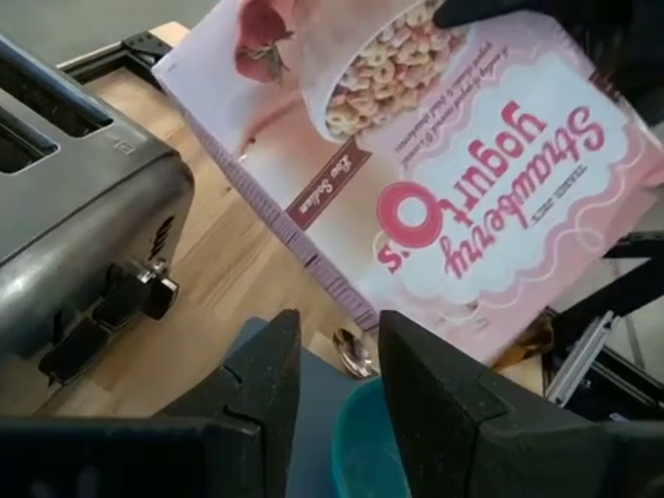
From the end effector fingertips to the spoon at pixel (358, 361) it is 397 millimeters.
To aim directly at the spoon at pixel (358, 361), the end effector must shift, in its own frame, down.
